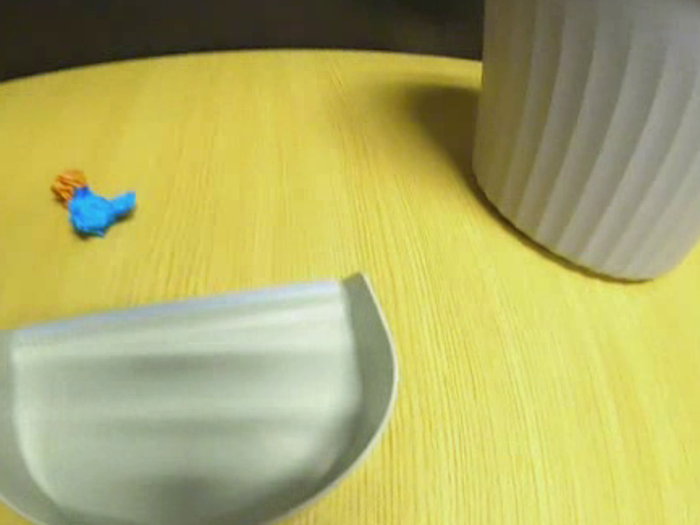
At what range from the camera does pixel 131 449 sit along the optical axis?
0.648 ft

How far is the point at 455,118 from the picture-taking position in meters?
0.468

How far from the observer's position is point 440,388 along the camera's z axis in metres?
0.250

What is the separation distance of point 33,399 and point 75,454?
1.68 inches

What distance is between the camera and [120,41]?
0.527m

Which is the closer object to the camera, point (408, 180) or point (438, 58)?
point (408, 180)

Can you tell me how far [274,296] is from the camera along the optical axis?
0.261 m

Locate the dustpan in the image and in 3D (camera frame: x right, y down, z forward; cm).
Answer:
(181, 424), at (-7.3, 8.2, 21.0)

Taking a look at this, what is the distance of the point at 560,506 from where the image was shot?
208 millimetres

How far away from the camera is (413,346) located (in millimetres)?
267

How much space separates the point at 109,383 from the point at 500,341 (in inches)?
8.16

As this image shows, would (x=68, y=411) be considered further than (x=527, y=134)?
No

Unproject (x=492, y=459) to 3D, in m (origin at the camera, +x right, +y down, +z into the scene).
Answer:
(0.073, 0.098, 0.224)

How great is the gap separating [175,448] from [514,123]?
0.895 feet

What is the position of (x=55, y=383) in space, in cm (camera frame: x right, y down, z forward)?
(-14.2, 6.6, 21.5)

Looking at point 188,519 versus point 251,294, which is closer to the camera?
point 188,519

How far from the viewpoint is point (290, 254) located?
30.9cm

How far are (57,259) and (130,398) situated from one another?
0.136 m
